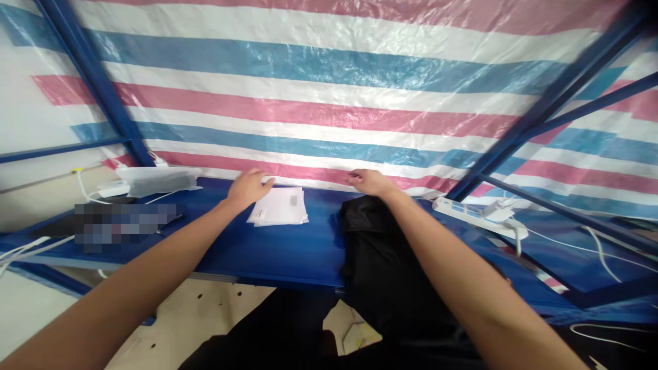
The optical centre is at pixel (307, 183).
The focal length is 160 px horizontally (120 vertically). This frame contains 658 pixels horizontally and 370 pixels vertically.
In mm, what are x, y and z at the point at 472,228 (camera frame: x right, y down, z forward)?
(537, 194, 527)

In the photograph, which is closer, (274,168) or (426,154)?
(426,154)

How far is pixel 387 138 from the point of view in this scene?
0.507 meters

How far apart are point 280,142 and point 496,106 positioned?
587 millimetres

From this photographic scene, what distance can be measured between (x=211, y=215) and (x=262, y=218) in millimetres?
126

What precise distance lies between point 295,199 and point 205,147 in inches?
16.77

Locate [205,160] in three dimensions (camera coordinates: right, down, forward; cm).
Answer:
(-40.2, -11.9, 63.7)

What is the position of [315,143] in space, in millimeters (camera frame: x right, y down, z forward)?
(27, -176, 532)

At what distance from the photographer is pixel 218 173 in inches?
25.14

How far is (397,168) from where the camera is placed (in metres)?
0.545

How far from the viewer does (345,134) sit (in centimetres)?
50.2

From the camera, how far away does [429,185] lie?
2.033ft

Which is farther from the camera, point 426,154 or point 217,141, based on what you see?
point 217,141

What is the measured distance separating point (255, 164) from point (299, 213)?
12.83 inches

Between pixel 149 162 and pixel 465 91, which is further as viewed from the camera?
pixel 149 162

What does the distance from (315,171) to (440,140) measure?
1.294 feet

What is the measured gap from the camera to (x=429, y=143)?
475 mm

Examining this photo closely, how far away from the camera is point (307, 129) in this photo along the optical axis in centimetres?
49.8

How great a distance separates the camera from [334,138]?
20.08 inches

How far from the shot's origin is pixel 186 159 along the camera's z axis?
2.123 ft

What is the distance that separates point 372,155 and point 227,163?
541 millimetres
